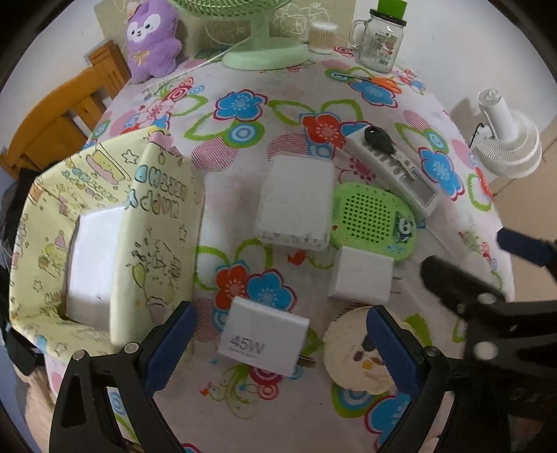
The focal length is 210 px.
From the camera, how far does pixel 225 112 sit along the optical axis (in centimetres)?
24.0

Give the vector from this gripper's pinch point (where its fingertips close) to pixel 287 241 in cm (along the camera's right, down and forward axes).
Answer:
(0.5, -3.6, 3.0)

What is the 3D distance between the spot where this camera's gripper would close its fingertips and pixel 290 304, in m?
0.040

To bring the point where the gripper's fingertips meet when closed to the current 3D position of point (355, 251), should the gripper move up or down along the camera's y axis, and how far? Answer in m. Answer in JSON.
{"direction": "up", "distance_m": 0.029}

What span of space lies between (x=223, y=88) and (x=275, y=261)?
0.285 metres

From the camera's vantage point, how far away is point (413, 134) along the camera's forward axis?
233 mm

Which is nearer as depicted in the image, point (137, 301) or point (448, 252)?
point (137, 301)

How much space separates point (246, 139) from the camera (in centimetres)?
22.2

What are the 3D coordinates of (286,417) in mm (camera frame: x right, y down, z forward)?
(5, 147, 136)

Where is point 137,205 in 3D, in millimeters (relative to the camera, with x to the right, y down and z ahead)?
(-74, -20, 92)

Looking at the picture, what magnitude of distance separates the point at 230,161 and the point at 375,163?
15.2 cm

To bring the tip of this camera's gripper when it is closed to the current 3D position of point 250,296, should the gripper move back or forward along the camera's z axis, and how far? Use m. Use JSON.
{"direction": "forward", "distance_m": 0.039}

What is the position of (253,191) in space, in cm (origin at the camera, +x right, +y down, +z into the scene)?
(-2.6, -5.0, 19.9)

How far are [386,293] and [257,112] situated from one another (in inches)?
10.01

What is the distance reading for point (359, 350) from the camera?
14.8 cm

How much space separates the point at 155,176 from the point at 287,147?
0.502 ft

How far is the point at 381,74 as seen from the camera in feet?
0.962

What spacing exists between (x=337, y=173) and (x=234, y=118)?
149mm

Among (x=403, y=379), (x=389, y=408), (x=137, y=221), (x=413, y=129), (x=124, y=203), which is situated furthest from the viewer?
(x=413, y=129)

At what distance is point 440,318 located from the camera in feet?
0.522

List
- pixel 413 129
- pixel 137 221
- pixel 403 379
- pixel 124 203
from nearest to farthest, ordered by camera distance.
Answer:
pixel 403 379, pixel 137 221, pixel 124 203, pixel 413 129

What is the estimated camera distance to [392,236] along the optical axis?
0.177 meters

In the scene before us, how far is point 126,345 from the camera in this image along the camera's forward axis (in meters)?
0.064

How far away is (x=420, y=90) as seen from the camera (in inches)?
11.19

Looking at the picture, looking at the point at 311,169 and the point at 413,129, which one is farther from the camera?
the point at 413,129

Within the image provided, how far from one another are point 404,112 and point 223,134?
277 mm

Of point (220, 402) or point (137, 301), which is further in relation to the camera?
point (220, 402)
